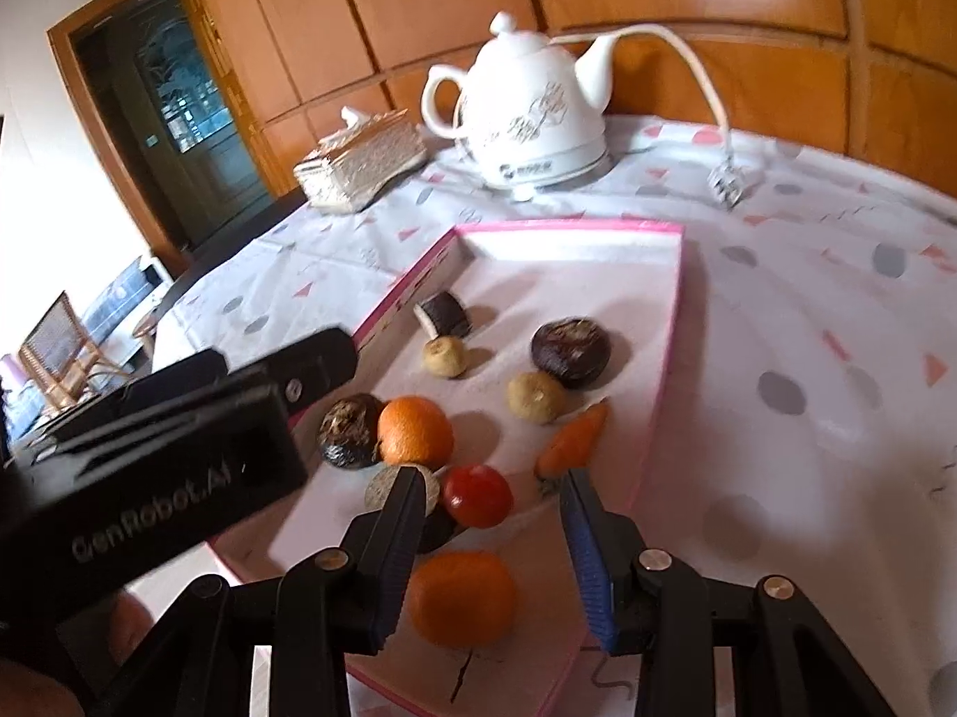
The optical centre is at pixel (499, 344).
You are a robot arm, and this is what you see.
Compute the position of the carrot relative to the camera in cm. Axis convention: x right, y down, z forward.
[3.6, 3.4, 18.0]
